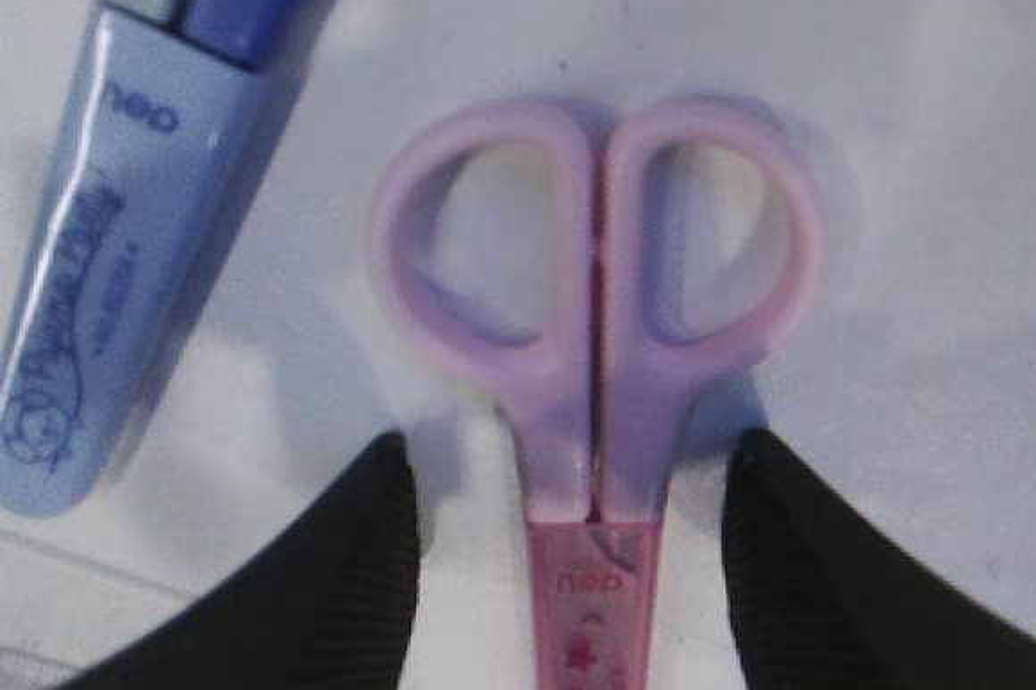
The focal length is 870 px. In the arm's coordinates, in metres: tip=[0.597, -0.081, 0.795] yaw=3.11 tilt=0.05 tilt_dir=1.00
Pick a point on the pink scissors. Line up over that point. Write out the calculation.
Pink scissors: pixel (599, 326)
Spot straight below the gripper: (566, 458)
Offset right in the image ≈ 0.003 m
Offset up in the image ≈ 0.022 m
Image right, in the arm's axes = (cos(yaw), sin(yaw)) = (cos(3.11), sin(3.11)) = (-1.000, 0.032)
Image up, in the arm's axes = (-sin(yaw), cos(yaw)) = (-0.032, -1.000)
Move = offset right · image right + offset up · image up = 0.003 · (-1.000, 0.032) + 0.022 · (-0.032, -1.000) = (-0.004, -0.022) m
Target = tip + move = (0.597, -0.081) + (-0.004, -0.022) = (0.593, -0.103) m
Length of the move = √((-0.004)² + (-0.022)²) = 0.022 m
Already lined up (within 0.02 m)? 0.022 ≥ 0.02, so no
